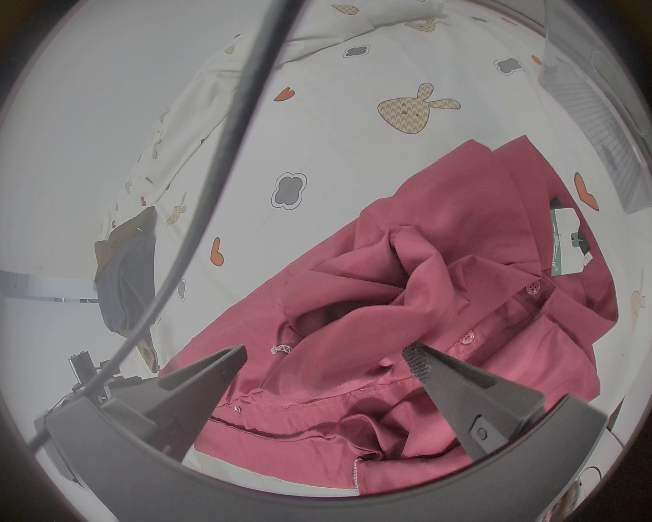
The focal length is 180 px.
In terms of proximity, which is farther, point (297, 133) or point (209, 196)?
point (209, 196)

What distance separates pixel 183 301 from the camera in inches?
10.48

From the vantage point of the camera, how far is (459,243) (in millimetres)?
96

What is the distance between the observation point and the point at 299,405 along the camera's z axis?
0.147 meters

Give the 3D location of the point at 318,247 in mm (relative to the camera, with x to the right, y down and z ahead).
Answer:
(-6, -11, 148)

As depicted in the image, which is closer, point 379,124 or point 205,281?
point 379,124

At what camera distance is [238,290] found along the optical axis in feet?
0.661

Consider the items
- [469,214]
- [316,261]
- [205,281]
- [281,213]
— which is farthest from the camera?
[205,281]

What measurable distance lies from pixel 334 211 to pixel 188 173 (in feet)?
1.316

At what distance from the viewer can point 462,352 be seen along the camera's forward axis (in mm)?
98

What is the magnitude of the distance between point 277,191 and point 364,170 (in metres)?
0.100

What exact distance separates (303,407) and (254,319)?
0.339ft

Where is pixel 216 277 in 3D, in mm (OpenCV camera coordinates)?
(-155, 23, 224)

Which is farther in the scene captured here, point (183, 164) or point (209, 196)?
point (183, 164)

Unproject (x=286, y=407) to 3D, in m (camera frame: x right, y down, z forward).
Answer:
(-0.041, 0.155, 0.152)

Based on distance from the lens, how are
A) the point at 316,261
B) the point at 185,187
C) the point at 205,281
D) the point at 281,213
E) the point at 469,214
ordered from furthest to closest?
the point at 185,187
the point at 205,281
the point at 281,213
the point at 316,261
the point at 469,214

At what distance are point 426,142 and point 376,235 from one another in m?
0.111

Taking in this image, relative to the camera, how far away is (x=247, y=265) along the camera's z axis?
199mm

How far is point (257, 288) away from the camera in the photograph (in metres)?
0.183

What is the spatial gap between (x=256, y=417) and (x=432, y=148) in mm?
351

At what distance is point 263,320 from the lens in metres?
0.157

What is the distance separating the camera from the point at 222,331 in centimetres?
18.4
